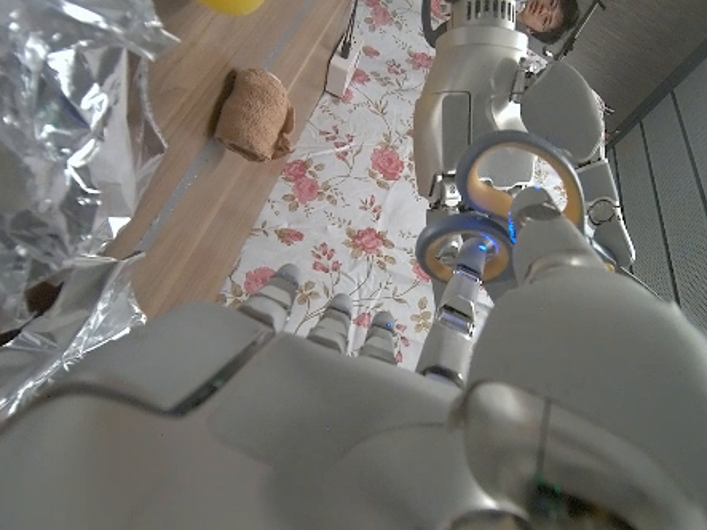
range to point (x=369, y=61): 96.7 cm
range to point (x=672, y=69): 169.1 cm
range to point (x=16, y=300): 16.5 cm
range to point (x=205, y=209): 45.8 cm
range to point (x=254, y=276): 65.7 cm
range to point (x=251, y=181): 59.3 cm
